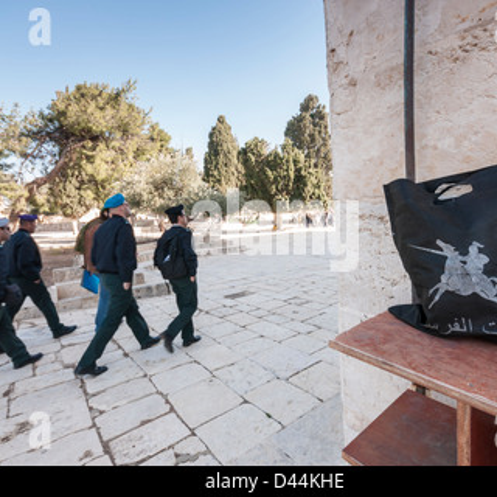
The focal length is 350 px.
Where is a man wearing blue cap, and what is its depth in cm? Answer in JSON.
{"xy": [115, 284], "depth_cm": 365.7}
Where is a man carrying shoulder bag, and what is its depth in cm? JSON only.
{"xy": [179, 275], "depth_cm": 400.3}
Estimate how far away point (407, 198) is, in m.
1.60
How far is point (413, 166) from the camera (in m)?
1.86
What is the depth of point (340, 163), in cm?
221.7
